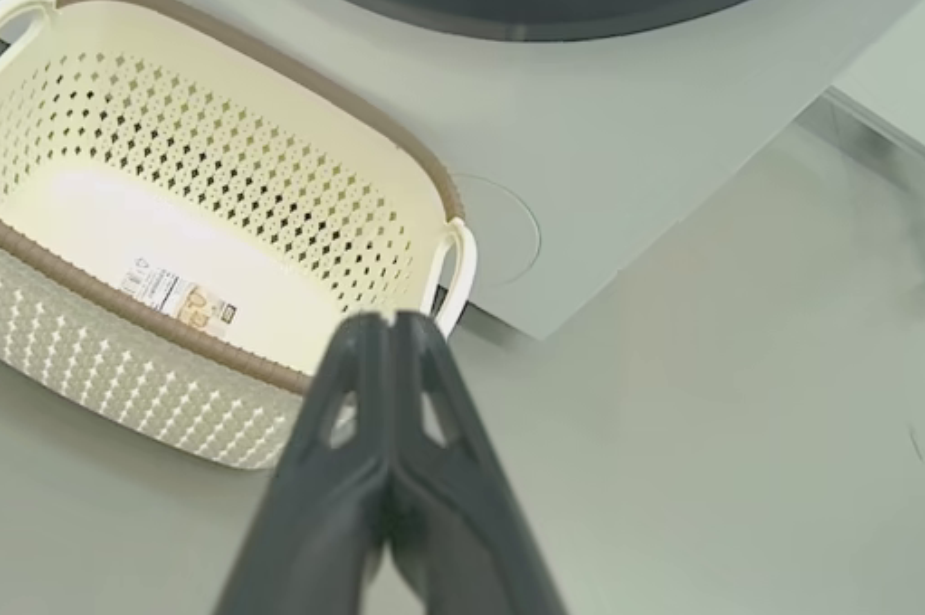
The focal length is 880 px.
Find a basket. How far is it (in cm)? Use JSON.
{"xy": [192, 207], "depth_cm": 64.7}
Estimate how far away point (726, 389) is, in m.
0.813
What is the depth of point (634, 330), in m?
0.804
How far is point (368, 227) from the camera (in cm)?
62.2
